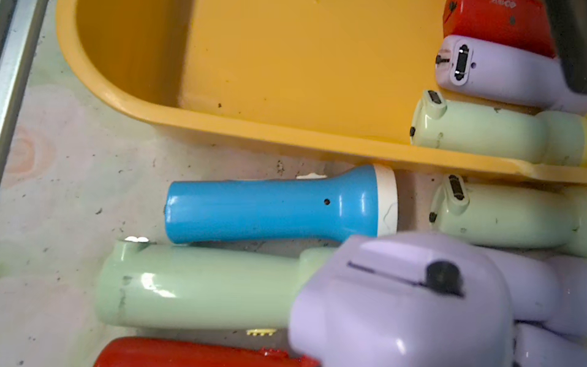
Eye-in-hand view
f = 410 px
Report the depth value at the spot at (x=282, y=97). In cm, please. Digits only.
28.2
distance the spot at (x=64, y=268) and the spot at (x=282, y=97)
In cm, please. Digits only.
14.4
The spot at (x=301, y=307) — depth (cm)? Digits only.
8.3
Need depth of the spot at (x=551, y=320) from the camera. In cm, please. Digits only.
22.3
